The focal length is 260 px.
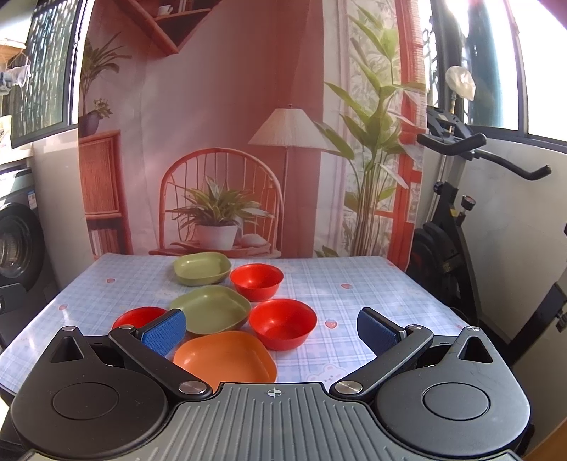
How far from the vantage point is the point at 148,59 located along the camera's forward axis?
63.1 centimetres

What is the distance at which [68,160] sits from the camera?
1.061m

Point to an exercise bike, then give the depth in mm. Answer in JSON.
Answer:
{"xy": [457, 227], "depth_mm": 786}

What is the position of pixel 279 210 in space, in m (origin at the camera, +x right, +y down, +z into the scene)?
(0.021, -0.123, 0.868)

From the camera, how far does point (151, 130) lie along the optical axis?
2.390 ft

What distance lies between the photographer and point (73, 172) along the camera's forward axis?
1084mm

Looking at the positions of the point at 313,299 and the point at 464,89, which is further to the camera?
the point at 464,89

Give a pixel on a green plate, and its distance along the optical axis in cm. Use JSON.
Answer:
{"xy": [211, 314], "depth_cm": 52.1}

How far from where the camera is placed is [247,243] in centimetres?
90.4

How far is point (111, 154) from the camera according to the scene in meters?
0.743

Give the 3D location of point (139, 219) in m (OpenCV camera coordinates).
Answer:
(-0.469, -0.097, 0.844)

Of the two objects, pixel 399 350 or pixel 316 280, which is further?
pixel 316 280

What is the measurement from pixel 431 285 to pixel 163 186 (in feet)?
3.443

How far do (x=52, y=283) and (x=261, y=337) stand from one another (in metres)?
1.634

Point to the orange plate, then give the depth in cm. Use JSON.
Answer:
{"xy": [225, 356], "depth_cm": 40.8}

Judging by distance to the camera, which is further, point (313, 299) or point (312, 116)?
point (312, 116)

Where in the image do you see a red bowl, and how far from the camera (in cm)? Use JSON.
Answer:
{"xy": [281, 322], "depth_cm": 50.0}

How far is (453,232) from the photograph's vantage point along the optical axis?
0.803 metres

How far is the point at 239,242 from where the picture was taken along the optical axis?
2.950 feet

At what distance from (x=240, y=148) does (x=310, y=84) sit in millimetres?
305

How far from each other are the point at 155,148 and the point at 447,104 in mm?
1494
